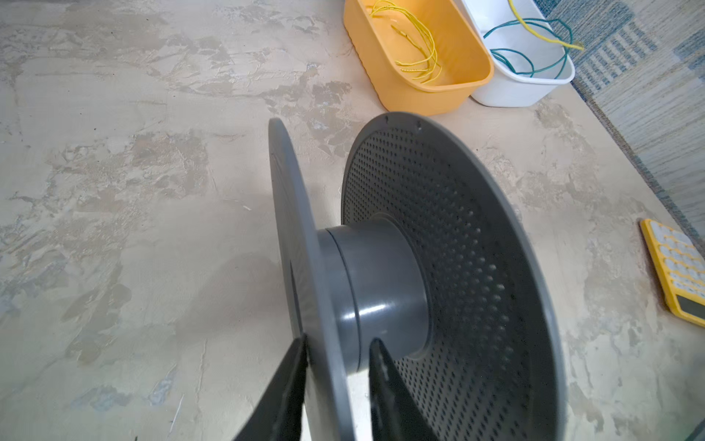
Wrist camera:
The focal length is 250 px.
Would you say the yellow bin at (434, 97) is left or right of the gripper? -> Right
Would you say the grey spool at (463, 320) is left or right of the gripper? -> Right
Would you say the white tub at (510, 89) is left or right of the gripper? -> Right
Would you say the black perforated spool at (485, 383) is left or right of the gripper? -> Right
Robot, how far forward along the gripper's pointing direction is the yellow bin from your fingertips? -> About 0.282 m
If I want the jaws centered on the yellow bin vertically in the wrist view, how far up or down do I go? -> Up by 0.070 m
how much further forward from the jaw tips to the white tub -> About 0.344 m
